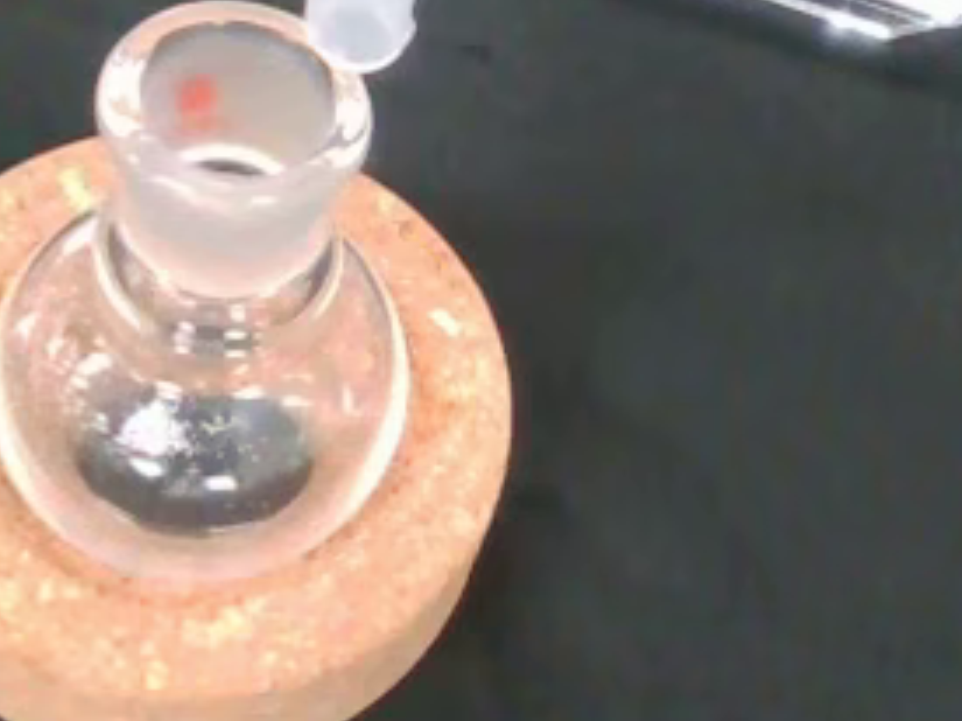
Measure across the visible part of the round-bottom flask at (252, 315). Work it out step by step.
Physical span: about 4.5 cm
Edge pixels: (60, 232), (407, 382)
Span in pixels = sqrt((407 - 60)^2 + (382 - 232)^2) = 378 px
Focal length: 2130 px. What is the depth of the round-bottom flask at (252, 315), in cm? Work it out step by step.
Distance = focal length * physical span / span in pixels = 2130 * 4.5 / 378 = 25.4 cm
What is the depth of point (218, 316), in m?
0.24
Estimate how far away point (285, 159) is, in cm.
22.2
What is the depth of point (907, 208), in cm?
33.8
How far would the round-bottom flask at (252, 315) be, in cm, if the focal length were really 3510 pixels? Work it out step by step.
Distance = focal length * physical span / span in pixels = 3510 * 4.5 / 378 = 41.8 cm
